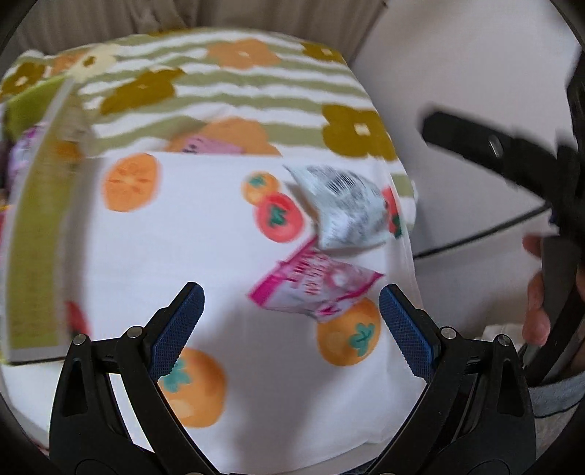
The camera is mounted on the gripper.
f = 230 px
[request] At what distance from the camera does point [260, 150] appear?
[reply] about 0.486 meters
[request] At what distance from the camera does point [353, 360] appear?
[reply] about 0.216 meters
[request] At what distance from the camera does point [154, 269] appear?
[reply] about 0.187 meters
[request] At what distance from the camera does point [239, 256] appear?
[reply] about 0.219 meters
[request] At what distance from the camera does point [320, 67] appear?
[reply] about 0.690 meters
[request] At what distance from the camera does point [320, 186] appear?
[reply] about 0.218 meters
